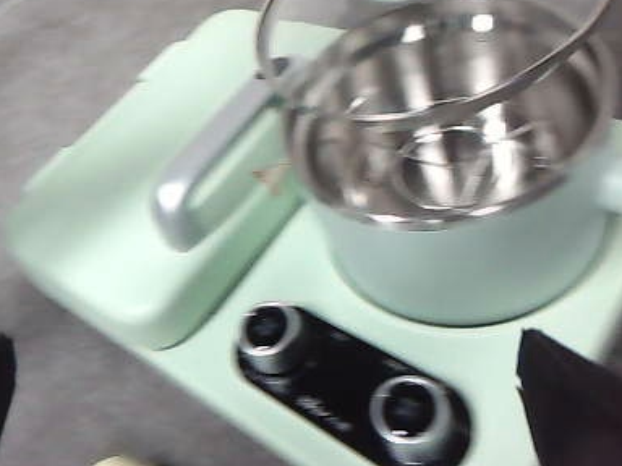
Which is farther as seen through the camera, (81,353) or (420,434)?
(81,353)

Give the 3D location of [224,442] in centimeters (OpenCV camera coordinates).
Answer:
(-5.1, 12.1, 43.2)

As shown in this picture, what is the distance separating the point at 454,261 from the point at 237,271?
142 mm

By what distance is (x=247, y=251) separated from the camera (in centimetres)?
42.7

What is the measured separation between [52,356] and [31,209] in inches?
4.22

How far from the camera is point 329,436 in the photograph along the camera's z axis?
357 millimetres

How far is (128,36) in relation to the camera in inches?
29.36

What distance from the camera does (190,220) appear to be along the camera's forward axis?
40.4cm

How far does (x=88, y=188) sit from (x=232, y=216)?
0.11m

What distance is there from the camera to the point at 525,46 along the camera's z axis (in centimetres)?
35.7

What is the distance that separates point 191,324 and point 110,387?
106mm

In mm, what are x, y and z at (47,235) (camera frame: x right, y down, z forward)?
(-166, 2, 453)

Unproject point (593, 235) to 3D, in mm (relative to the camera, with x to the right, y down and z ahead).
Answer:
(131, 1, 352)

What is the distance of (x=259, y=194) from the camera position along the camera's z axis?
42.8cm

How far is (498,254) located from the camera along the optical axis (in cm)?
32.8

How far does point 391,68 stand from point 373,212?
10.3cm

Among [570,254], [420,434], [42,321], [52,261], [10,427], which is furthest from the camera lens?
[42,321]

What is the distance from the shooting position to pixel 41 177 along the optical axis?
0.49m

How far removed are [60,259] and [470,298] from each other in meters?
0.24

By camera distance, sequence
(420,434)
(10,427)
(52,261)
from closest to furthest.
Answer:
(420,434) < (52,261) < (10,427)

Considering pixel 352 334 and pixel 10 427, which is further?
pixel 10 427

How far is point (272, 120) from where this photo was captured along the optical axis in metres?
0.43

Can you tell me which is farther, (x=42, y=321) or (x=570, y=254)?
(x=42, y=321)
